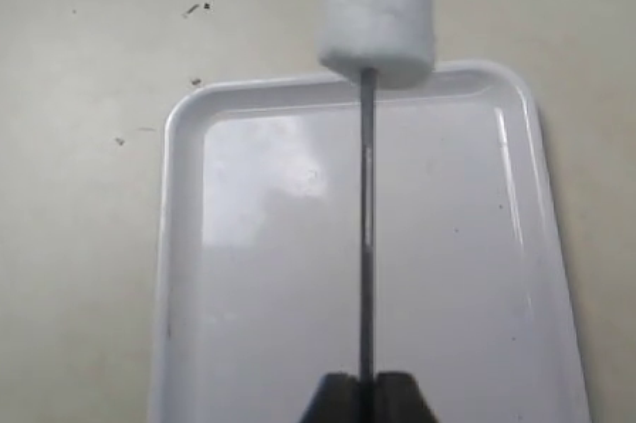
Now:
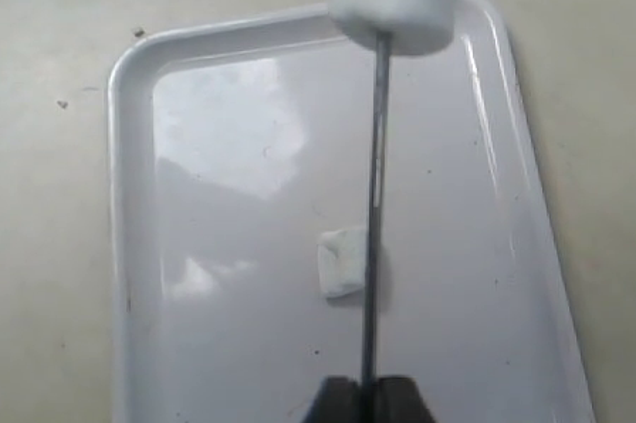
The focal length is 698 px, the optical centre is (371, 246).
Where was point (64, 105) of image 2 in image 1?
[121, 142]
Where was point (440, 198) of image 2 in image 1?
[465, 254]
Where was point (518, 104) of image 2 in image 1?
[543, 174]
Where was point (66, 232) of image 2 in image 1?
[113, 260]
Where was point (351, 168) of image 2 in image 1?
[384, 220]
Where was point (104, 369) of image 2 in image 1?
[139, 393]
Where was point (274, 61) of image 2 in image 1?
[318, 118]
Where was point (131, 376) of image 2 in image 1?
[165, 401]
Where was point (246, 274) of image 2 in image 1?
[279, 312]
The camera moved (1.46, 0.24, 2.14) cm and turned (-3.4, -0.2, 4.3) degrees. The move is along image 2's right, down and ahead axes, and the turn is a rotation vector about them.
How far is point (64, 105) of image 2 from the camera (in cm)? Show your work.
Match in image 1: (121, 142)
Lens distortion: small
Corrected for the turn = (121, 142) rotated by (3.4, 0.2, -4.3) degrees = (113, 119)
Shift in x = 113 - 64 = 49 px
Pixels from centre = 113 - 371 = -258 px
Depth = (focal length · move right - pixels from centre · move ahead) / shift = (698 · 1.46 - (-258) · 2.14) / 49 = (1019.08 - (-552.12)) / 49 = 1571.2 / 49 = 32.1 cm
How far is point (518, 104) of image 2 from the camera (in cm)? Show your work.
Match in image 1: (543, 174)
Lens distortion: small
Corrected for the turn = (543, 174) rotated by (3.4, 0.2, -4.3) degrees = (540, 119)
Shift in x = 540 - 518 = 22 px
Pixels from centre = 540 - 371 = 169 px
Depth = (focal length · move right - pixels from centre · move ahead) / shift = (698 · 1.46 - 169 · 2.14) / 22 = (1019.08 - 361.66) / 22 = 657.42 / 22 = 29.9 cm
